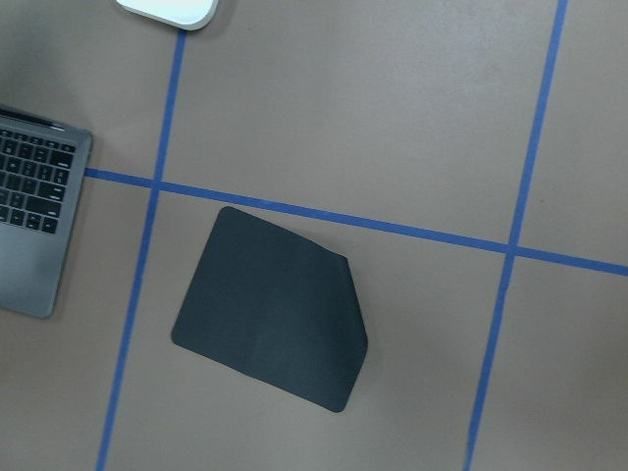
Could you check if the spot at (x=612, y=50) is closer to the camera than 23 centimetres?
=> No
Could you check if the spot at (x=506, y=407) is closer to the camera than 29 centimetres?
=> No
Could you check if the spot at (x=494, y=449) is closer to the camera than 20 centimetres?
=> No
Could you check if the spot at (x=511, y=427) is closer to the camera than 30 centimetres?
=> No
